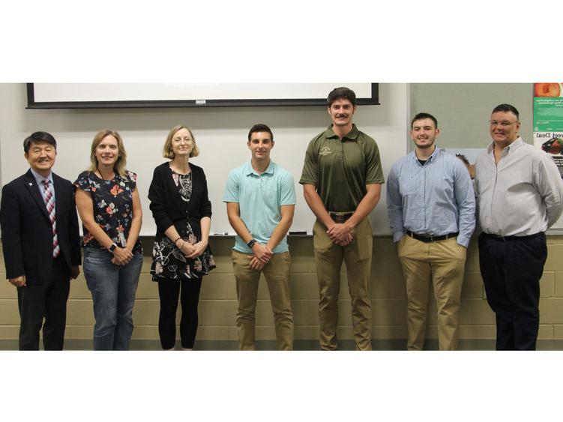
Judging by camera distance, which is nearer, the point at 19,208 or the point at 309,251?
the point at 19,208

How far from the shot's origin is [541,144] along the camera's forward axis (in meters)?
3.67

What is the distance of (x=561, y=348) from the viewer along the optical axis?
3.74 m

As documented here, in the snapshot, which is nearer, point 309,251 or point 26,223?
point 26,223

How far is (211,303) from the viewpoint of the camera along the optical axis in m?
3.81

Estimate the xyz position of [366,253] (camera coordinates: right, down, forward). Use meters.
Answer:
(0.58, 0.29, 3.43)

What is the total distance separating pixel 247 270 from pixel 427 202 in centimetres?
127

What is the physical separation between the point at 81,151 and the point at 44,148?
0.75 metres

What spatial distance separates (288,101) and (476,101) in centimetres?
137

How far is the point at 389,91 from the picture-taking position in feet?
12.0

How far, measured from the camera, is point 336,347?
12.0 ft

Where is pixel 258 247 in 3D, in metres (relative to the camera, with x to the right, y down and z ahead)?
(-0.15, 0.24, 3.26)

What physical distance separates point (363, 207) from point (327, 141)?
1.67 feet

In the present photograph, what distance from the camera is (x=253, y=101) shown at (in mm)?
3631

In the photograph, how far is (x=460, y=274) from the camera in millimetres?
3369

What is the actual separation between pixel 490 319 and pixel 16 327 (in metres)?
3.59

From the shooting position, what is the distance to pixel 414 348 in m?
3.50

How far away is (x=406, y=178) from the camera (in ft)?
11.1

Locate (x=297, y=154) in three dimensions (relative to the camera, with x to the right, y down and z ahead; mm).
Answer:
(116, -421, 3713)

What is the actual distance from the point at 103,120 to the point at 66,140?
0.32 m
